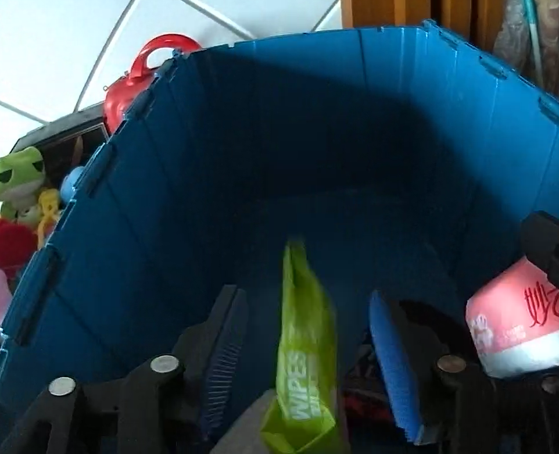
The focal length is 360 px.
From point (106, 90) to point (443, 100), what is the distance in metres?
0.64

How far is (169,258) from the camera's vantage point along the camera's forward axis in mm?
329

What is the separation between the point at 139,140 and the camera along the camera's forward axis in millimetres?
304

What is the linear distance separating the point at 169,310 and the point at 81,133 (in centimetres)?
55.2

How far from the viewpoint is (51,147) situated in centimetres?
65.1

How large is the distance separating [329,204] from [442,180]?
0.21m

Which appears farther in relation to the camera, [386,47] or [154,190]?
[386,47]

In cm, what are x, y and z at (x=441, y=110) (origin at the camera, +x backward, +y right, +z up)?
(-44.1, 22.4, 16.0)

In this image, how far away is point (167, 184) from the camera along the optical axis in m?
0.35

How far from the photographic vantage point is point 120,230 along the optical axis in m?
0.25

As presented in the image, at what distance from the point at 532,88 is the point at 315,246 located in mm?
391

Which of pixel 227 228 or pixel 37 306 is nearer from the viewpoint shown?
pixel 37 306

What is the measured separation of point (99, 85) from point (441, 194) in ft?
2.52

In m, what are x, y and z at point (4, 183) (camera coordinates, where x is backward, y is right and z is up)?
(-0.556, -0.552, 0.072)

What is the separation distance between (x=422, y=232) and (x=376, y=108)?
0.711ft

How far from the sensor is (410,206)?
1.944 feet

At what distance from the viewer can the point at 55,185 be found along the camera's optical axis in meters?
0.67

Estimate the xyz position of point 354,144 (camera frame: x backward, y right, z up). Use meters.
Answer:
(-0.592, 0.127, 0.141)

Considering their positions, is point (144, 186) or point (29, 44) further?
point (29, 44)

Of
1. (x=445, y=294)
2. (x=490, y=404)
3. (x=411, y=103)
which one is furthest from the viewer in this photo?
(x=411, y=103)

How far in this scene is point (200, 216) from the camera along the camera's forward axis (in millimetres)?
442

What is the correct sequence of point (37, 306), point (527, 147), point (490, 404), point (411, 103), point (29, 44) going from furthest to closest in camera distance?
1. point (29, 44)
2. point (411, 103)
3. point (527, 147)
4. point (37, 306)
5. point (490, 404)

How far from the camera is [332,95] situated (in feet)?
1.76
